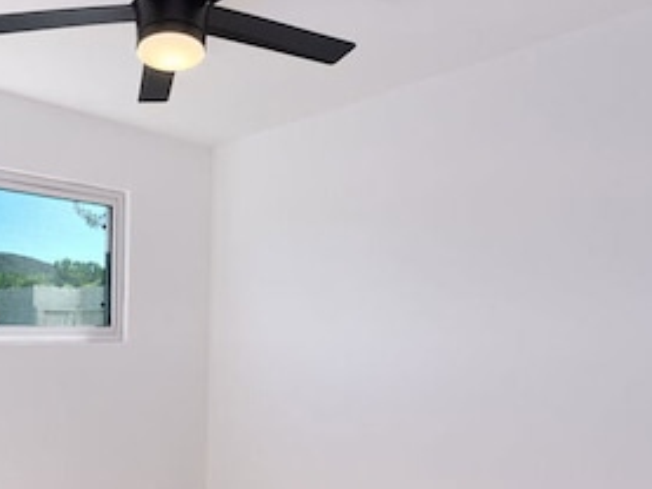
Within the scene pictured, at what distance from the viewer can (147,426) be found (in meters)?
3.53

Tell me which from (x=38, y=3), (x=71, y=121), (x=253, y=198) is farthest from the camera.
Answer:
(x=253, y=198)

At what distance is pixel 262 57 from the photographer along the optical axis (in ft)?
9.26

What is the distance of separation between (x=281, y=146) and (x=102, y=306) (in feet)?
4.78

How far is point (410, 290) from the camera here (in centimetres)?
325

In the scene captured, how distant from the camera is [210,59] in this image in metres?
2.80

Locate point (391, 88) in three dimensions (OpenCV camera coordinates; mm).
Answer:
(273, -767, 3389)

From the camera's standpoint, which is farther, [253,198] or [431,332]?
[253,198]

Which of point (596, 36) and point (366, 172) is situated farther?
point (366, 172)

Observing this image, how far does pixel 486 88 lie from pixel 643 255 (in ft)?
3.26

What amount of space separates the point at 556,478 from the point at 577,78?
5.41 feet

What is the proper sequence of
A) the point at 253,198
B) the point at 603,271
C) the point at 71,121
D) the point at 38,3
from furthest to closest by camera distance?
the point at 253,198 → the point at 71,121 → the point at 603,271 → the point at 38,3

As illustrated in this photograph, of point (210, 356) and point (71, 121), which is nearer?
point (71, 121)

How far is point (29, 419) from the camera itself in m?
2.90

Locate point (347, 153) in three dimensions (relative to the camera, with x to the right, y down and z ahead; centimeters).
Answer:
(6, -48, 356)

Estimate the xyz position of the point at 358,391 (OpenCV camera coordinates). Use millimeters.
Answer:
(145, 799, 3349)

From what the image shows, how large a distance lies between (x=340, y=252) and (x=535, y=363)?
1.13 metres

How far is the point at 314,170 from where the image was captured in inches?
145

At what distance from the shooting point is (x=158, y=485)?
357 cm

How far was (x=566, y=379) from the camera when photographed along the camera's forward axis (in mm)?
2811

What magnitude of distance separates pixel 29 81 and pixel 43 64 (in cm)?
23

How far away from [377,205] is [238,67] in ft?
3.41

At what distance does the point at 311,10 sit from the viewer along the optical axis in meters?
2.48
